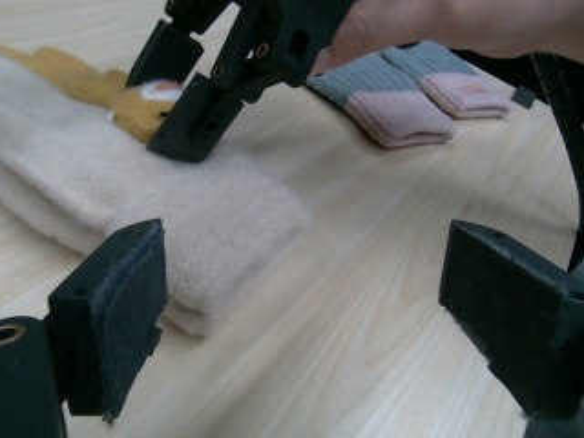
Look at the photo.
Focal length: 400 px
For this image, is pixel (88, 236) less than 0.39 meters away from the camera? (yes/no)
yes
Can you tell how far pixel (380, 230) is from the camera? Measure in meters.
0.231 meters
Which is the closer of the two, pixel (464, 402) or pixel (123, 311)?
pixel (123, 311)
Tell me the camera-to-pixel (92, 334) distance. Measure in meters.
0.062 meters
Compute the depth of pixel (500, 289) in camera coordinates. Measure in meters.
0.082 meters
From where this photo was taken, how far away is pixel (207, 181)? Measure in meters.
0.172 meters
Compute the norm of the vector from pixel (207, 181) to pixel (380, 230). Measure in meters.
0.109 meters
